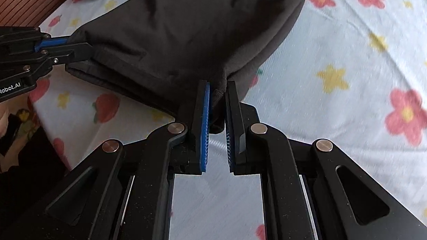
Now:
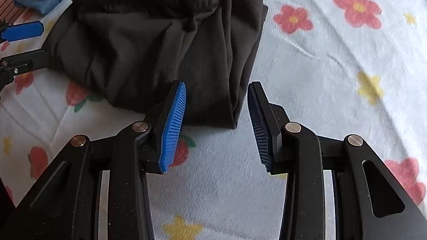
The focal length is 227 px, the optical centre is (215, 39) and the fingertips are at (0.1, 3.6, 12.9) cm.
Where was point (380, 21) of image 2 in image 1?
[384, 4]
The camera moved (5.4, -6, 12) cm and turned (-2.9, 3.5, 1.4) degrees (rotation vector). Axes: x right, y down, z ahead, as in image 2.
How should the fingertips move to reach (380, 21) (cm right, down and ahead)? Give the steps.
Match in image 1: (384, 4)
Lens distortion: too large to triangulate
Depth ≈ 17.2 cm
Right of the camera ≈ 15.7 cm
Down from the camera ≈ -1.8 cm
Offset = (right, down, depth) - fingertips = (15.7, -1.8, 17.2) - (0.1, 3.6, 12.9) = (15.6, -5.4, 4.3) cm
Between the fingers? no
